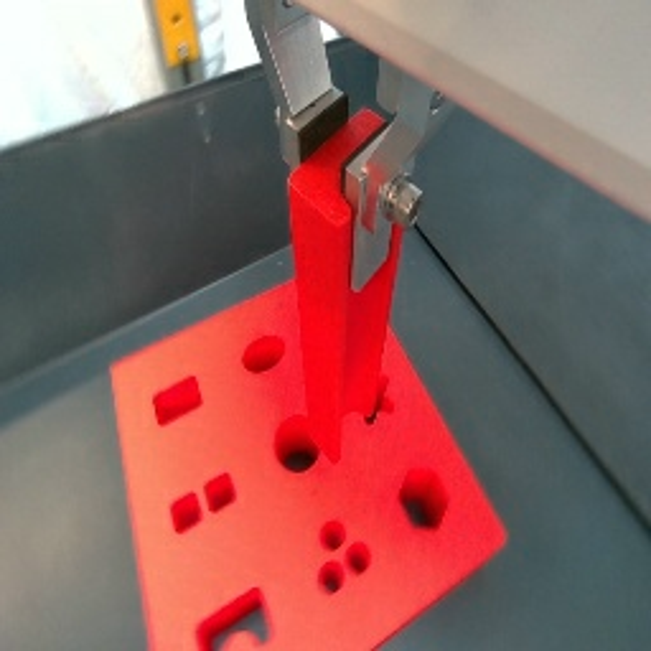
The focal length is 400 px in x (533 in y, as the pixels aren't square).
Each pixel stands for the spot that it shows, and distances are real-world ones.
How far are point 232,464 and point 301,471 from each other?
6.3cm

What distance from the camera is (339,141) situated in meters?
0.14

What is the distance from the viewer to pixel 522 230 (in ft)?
1.28

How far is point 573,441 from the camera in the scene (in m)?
0.35

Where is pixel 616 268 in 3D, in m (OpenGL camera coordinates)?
(0.253, 0.036, -0.333)

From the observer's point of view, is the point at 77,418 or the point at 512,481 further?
the point at 77,418

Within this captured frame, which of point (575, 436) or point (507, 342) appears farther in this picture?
point (507, 342)

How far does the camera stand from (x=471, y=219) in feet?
1.40

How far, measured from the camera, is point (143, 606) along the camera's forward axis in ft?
0.95

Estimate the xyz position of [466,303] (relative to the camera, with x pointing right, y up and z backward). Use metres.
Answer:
(0.160, 0.017, -0.428)

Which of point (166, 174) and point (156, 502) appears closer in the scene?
point (156, 502)

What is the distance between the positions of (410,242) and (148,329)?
30.1 cm

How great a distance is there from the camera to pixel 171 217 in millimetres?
388

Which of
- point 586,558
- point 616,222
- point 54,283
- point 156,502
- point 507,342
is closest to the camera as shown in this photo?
point 156,502

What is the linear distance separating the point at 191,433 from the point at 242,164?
210mm

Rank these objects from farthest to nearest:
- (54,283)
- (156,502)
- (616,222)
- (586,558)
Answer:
(54,283) > (616,222) > (586,558) > (156,502)

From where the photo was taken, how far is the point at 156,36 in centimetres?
38.3

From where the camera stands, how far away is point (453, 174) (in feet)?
1.45

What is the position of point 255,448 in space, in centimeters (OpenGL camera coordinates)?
(-4.7, -6.9, -29.5)

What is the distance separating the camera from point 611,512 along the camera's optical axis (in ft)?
1.06

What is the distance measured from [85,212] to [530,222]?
41.5 cm

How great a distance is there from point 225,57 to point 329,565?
1.264 ft

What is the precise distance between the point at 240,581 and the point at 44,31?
0.41 meters
